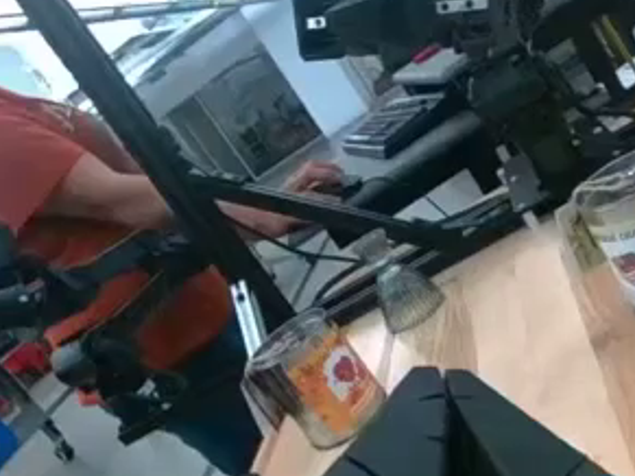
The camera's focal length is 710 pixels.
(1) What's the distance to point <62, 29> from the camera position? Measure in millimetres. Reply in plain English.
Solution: The z-distance from the camera to point <62, 29> is 755mm.
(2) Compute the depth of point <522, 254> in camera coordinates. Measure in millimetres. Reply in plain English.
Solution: The distance from the camera to point <522, 254> is 676mm.
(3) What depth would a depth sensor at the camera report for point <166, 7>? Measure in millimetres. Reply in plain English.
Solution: Looking through the camera, point <166, 7> is about 4583mm away.
